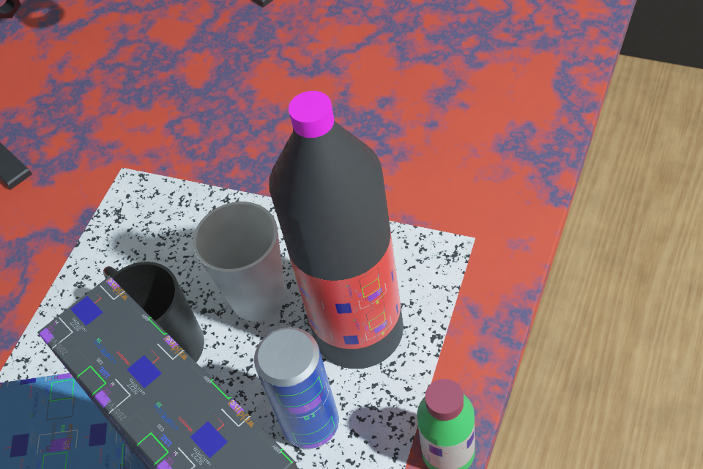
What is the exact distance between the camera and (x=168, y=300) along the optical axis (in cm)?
88.4

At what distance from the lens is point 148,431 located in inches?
19.78

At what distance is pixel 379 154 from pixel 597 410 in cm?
76.2

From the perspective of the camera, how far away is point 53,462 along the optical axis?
771mm

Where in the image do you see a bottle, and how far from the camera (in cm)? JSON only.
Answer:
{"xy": [337, 236], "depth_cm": 67.9}

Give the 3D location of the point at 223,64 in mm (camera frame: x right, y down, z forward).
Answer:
(-159, -212, 1121)

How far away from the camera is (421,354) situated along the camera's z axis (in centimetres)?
85.4

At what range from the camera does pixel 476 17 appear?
1.12 meters

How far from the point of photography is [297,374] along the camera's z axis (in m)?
0.71

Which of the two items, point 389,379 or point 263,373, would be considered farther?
point 389,379

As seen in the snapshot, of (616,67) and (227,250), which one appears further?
(616,67)

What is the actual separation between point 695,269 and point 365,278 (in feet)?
3.71

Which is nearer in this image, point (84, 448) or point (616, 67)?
point (84, 448)

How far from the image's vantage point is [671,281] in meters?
1.67

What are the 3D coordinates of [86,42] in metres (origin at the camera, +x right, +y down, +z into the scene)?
(-0.345, -0.251, 1.176)

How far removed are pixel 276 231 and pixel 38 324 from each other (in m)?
0.29

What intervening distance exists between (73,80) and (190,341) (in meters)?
0.46

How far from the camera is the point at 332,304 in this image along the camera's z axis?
75.9cm
